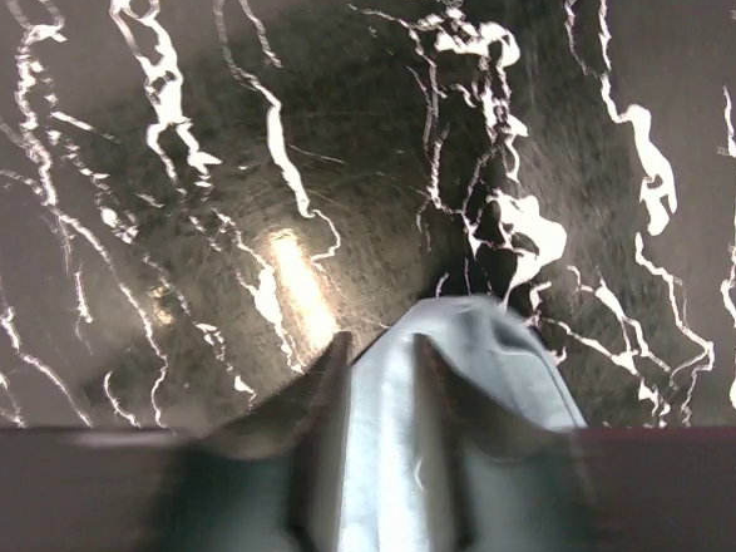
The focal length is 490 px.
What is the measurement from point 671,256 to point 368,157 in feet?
0.445

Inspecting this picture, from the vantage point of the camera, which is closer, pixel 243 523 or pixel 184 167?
pixel 243 523

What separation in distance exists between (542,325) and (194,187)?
17.1cm

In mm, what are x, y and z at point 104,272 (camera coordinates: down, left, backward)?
(-2, 131, -249)

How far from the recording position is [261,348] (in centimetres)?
24.8

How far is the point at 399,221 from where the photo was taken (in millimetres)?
217

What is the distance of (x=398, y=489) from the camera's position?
213 mm

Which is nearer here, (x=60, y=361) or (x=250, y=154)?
(x=250, y=154)

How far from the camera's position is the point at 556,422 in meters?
0.218

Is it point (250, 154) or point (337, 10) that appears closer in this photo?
point (337, 10)

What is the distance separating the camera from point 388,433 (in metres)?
0.217

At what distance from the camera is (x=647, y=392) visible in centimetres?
22.4

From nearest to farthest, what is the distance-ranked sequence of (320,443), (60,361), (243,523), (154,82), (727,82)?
(243,523)
(320,443)
(727,82)
(154,82)
(60,361)

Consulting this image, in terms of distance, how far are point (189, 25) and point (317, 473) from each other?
0.194 metres

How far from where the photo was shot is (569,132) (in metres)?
0.194

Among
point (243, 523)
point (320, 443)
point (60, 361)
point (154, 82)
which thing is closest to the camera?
point (243, 523)

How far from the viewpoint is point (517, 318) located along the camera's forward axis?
8.73 inches

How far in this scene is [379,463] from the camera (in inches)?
8.45

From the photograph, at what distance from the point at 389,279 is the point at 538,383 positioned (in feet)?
0.266

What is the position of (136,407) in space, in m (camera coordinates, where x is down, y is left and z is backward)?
(0.072, 0.128, -0.273)

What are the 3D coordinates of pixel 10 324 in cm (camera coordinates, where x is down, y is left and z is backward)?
(2.6, 19.2, -26.8)

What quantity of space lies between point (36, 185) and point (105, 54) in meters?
0.073

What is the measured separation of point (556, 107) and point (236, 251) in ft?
0.502
